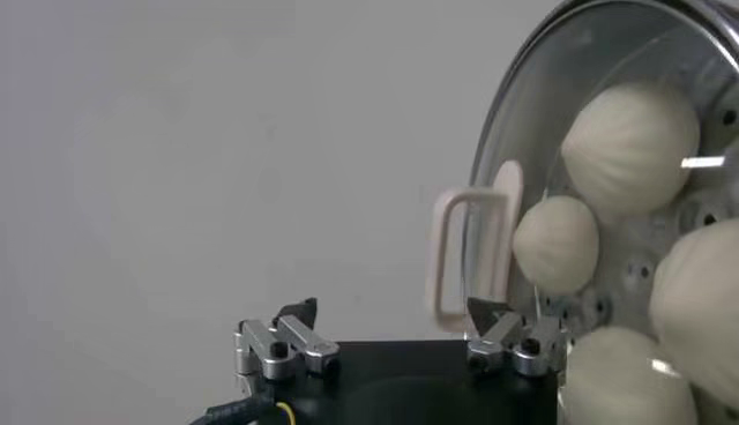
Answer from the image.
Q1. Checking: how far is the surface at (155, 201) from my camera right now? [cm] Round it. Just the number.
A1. 54

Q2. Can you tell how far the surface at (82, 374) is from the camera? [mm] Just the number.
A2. 547

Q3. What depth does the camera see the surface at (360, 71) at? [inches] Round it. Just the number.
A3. 21

